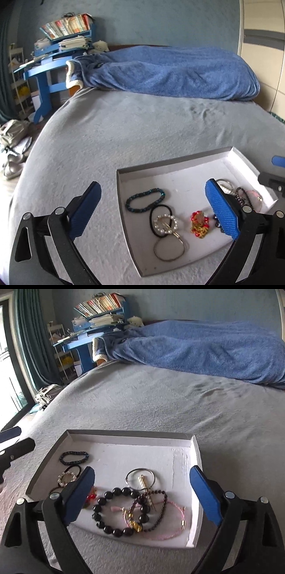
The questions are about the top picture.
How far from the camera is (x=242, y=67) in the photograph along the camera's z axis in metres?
0.681

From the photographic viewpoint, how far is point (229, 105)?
0.682m

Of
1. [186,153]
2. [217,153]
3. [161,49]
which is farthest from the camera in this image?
[161,49]

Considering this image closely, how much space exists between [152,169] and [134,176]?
0.039 metres

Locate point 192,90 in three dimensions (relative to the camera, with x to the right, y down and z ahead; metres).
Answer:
(0.307, -0.329, 0.769)

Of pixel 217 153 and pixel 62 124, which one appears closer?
pixel 217 153

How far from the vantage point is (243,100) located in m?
0.767

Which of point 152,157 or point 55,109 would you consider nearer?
point 152,157

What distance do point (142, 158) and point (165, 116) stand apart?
0.772 feet

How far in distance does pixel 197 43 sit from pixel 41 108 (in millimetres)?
2061

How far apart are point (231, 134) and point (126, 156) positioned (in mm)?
383

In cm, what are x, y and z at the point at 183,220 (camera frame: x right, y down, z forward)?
(6.6, 13.2, 19.2)

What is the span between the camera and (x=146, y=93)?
30.81 inches

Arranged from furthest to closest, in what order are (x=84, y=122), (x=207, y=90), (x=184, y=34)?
(x=184, y=34)
(x=207, y=90)
(x=84, y=122)

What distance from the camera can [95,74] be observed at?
72.7cm

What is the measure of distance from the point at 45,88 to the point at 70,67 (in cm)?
102.7

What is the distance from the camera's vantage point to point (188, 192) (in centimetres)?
23.9

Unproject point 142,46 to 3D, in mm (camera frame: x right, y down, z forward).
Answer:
(-13, -773, 897)

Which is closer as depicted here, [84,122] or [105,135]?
[105,135]

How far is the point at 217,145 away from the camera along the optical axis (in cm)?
36.2

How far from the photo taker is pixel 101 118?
48.4cm

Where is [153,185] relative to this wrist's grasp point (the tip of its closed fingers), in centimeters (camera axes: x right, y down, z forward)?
(1.1, 4.7, 12.5)

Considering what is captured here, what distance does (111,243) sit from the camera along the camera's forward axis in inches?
6.36

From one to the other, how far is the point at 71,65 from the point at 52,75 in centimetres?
110.4

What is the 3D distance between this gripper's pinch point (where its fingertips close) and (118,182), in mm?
118

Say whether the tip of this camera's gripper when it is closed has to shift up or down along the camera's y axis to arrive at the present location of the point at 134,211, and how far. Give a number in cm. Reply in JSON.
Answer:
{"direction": "down", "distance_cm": 7.9}

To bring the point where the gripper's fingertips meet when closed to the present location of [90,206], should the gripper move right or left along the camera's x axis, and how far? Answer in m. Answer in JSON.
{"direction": "left", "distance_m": 0.051}
